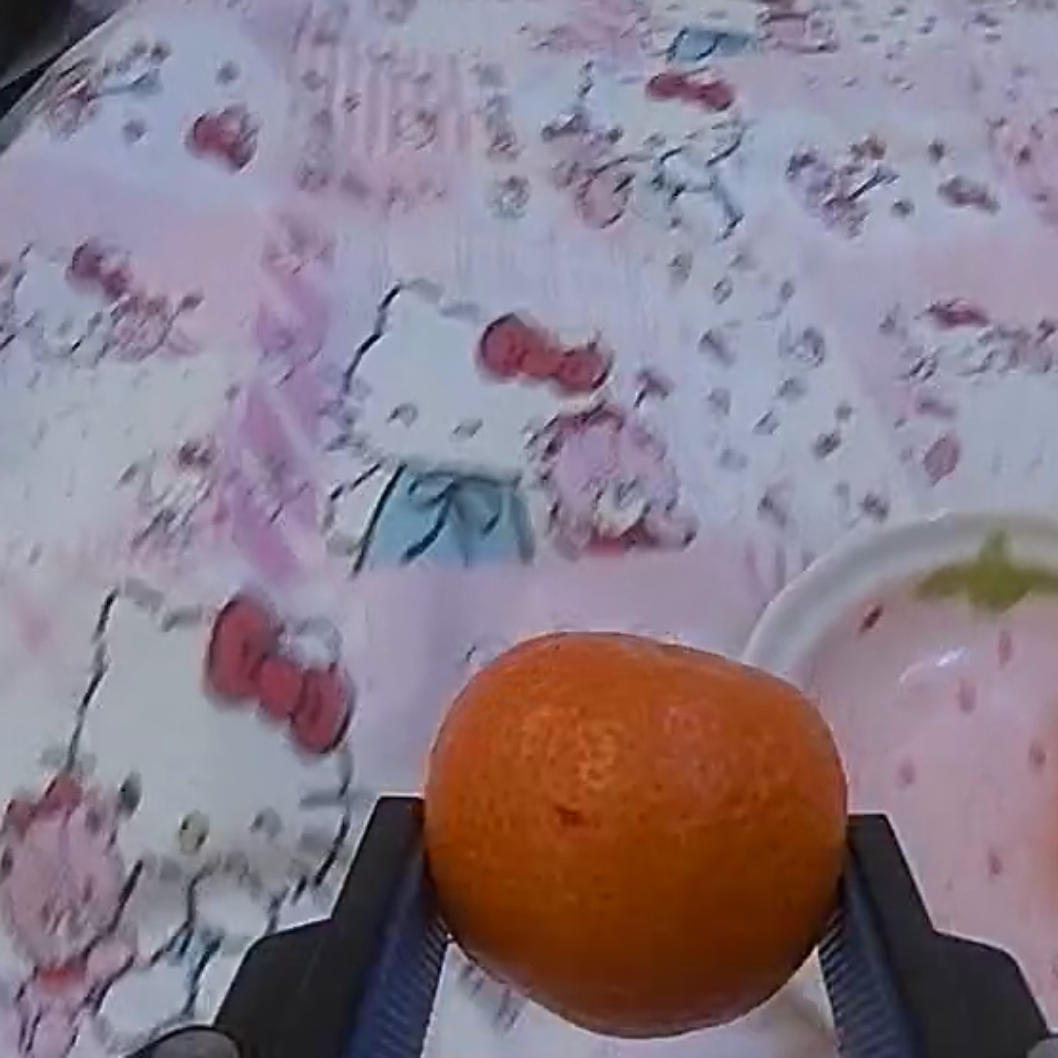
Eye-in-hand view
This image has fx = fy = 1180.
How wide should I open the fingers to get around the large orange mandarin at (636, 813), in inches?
approximately 1.6 inches
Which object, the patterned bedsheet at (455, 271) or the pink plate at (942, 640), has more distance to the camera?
the patterned bedsheet
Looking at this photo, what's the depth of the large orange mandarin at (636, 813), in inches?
approximately 4.0 inches
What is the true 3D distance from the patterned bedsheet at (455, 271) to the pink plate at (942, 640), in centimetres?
approximately 22.0 centimetres
